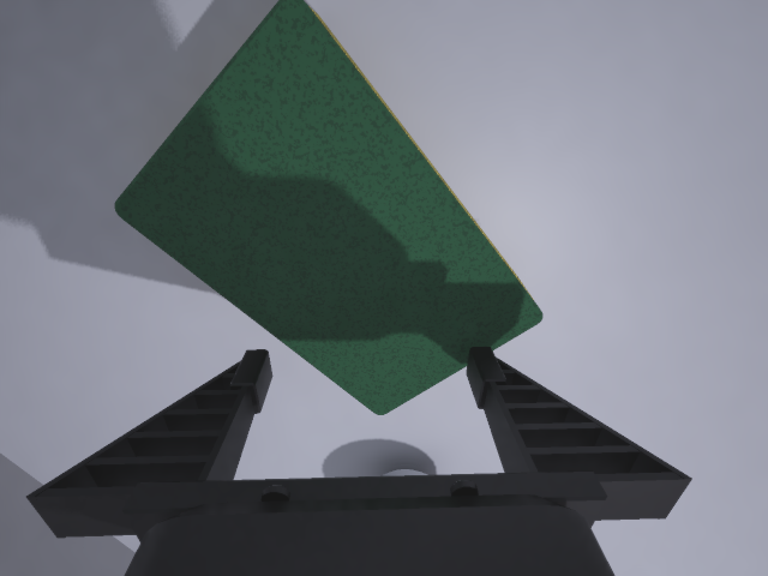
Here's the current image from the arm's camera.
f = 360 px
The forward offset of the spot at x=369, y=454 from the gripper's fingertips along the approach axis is 1.3 inches.
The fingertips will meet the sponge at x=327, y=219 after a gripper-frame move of 0.4 inches left, 1.9 inches up and 0.1 inches forward.
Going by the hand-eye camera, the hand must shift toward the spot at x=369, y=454 down.
